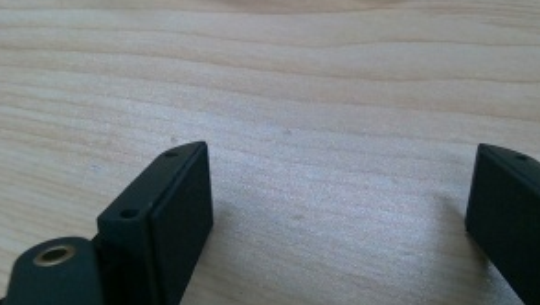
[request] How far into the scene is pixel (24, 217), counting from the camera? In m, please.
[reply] Maybe 0.111 meters.
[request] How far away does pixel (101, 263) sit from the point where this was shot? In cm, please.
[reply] Pixel (101, 263) sits about 6.7 centimeters away.
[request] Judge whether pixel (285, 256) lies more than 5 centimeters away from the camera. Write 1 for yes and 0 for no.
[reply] 1
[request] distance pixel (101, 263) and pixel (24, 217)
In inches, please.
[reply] Roughly 2.3 inches in a straight line.
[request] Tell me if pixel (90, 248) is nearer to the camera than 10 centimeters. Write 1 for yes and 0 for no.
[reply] 1
